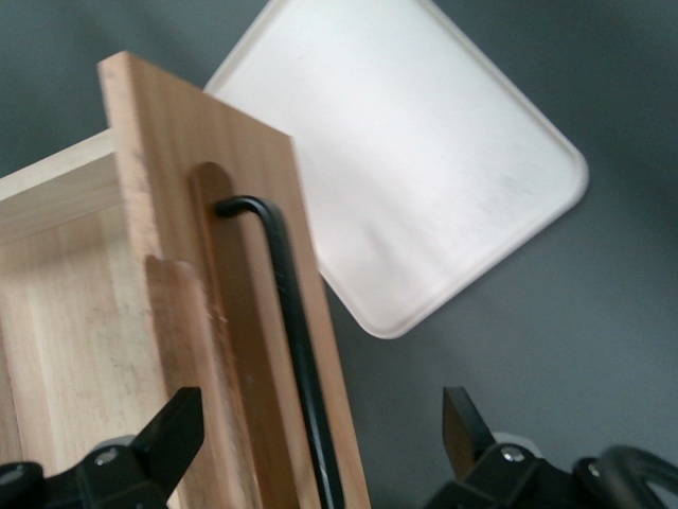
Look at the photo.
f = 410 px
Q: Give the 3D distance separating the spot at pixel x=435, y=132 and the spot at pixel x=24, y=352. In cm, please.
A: 40.9cm
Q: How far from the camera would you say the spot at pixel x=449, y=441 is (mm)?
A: 129mm
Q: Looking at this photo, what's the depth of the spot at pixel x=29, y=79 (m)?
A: 0.648m
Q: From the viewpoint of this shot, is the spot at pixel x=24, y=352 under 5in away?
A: No
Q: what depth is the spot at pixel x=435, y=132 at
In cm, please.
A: 41.1cm
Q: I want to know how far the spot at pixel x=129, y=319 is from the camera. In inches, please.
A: 10.8in
